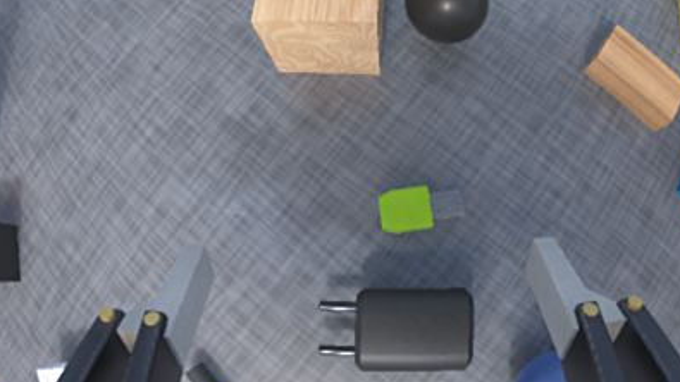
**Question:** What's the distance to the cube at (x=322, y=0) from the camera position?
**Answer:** 15.8 centimetres

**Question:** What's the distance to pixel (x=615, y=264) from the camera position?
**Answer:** 17.6 centimetres

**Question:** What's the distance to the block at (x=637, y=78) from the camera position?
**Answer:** 17.1 centimetres

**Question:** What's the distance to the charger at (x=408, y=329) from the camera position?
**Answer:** 16.1 centimetres

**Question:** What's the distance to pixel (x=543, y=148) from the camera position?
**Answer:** 18.9 centimetres

